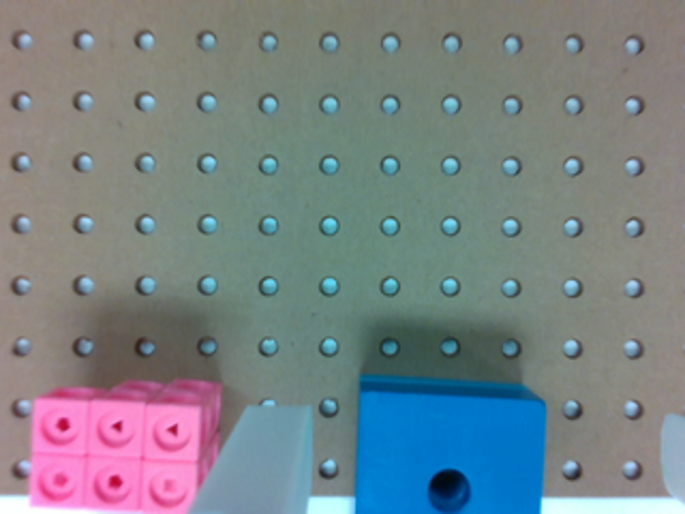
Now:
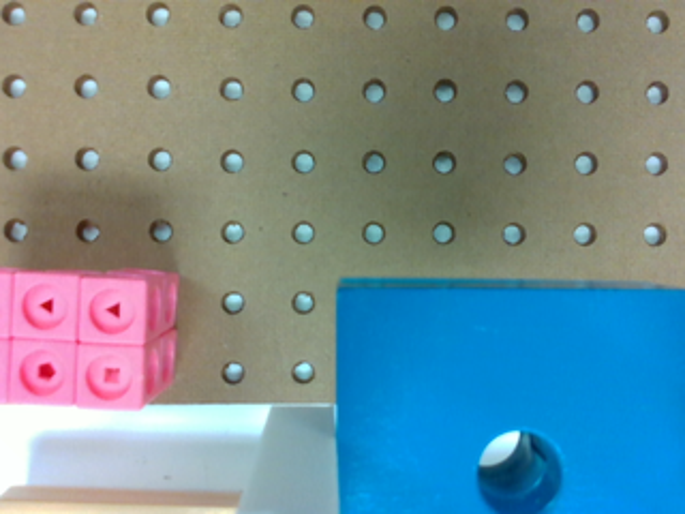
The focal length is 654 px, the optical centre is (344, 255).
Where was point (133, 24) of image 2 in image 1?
[186, 172]
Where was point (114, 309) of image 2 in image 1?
[173, 429]
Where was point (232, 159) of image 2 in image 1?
[268, 283]
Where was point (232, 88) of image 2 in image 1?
[268, 224]
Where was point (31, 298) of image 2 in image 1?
[104, 421]
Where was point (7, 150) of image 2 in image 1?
[76, 278]
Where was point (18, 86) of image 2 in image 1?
[85, 223]
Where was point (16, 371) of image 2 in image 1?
[90, 483]
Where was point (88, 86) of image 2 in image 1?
[146, 223]
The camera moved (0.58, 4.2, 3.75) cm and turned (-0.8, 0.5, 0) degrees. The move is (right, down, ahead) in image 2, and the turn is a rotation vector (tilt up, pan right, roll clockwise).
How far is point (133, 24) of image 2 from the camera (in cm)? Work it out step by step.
In image 1: (186, 172)
Lens distortion: small
Corrected for the turn = (186, 172) rotated by (0.8, -0.5, 0) degrees = (180, 163)
Disparity in y = 163 - 24 = 139 px
Pixels from centre = 163 - 255 = -92 px
Depth = (focal length * move down - pixels from centre * move ahead) / disparity = (654 * 4.2 - (-92) * 3.75) / 139 = (2746.8 - (-345)) / 139 = 3091.8 / 139 = 22.2 cm
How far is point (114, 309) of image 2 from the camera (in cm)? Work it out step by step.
In image 1: (173, 429)
Lens distortion: small
Corrected for the turn = (173, 429) rotated by (0.8, -0.5, 0) degrees = (168, 420)
Disparity in y = 420 - 309 = 111 px
Pixels from centre = 420 - 255 = 165 px
Depth = (focal length * move down - pixels from centre * move ahead) / disparity = (654 * 4.2 - 165 * 3.75) / 111 = (2746.8 - 618.75) / 111 = 2128.05 / 111 = 19.2 cm
